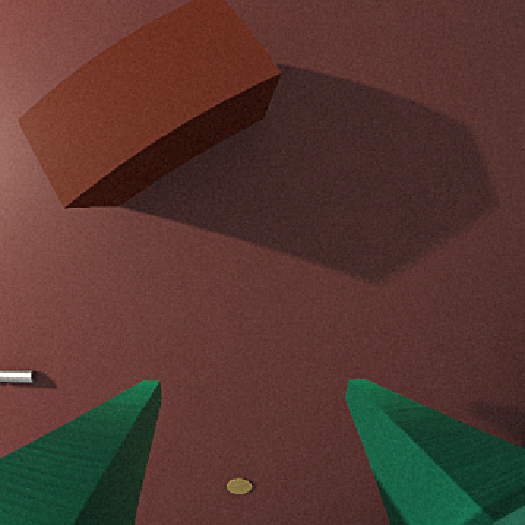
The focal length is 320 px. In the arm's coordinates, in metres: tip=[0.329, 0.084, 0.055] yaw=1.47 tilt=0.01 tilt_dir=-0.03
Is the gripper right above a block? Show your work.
Block: at (151, 104)
Where the gripper would land: (244, 310)
Offset right in the picture ≈ -0.040 m
Offset up in the picture ≈ 0.108 m
Picture right, in the arm's axes = (cos(yaw), sin(yaw)) = (cos(1.47), sin(1.47)) = (0.101, 0.995)
Picture up, in the arm's axes = (-sin(yaw), cos(yaw)) = (-0.995, 0.101)
Move = offset right × picture right + offset up × picture up = -0.040 × (0.101, 0.995) + 0.108 × (-0.995, 0.101) = (-0.112, -0.029) m
Target = tip + move = (0.329, 0.084) + (-0.112, -0.029) = (0.217, 0.055) m
Distance to move = √((-0.112)² + (-0.029)²) = 0.116 m
Lined up (within 0.02 m)? 0.116 ≥ 0.02, so no
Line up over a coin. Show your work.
Coin: at (239, 486)
Where the gripper would land: (244, 310)
Offset right in the picture ≈ 0.000 m
Offset up in the picture ≈ -0.165 m
Picture right, in the arm's axes = (cos(yaw), sin(yaw)) = (cos(1.47), sin(1.47)) = (0.101, 0.995)
Picture up, in the arm's axes = (-sin(yaw), cos(yaw)) = (-0.995, 0.101)
Move = offset right × picture right + offset up × picture up = 0.000 × (0.101, 0.995) + (-0.165) × (-0.995, 0.101) = (0.164, -0.017) m
Target = tip + move = (0.329, 0.084) + (0.164, -0.017) = (0.493, 0.067) m
Distance to move = √(0.164² + (-0.017)²) = 0.165 m
Lined up before the move (within 0.02 m)? 0.165 ≥ 0.02, so no
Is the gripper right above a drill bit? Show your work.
Drill bit: at (0, 375)
Where the gripper would land: (244, 310)
Offset right in the picture ≈ -0.199 m
Offset up in the picture ≈ -0.056 m
Picture right, in the arm's axes = (cos(yaw), sin(yaw)) = (cos(1.47), sin(1.47)) = (0.101, 0.995)
Picture up, in the arm's axes = (-sin(yaw), cos(yaw)) = (-0.995, 0.101)
Move = offset right × picture right + offset up × picture up = -0.199 × (0.101, 0.995) + (-0.056) × (-0.995, 0.101) = (0.036, -0.204) m
Target = tip + move = (0.329, 0.084) + (0.036, -0.204) = (0.365, -0.120) m
Distance to move = √(0.036² + (-0.204)²) = 0.207 m
Lined up (within 0.02 m)? 0.207 ≥ 0.02, so no
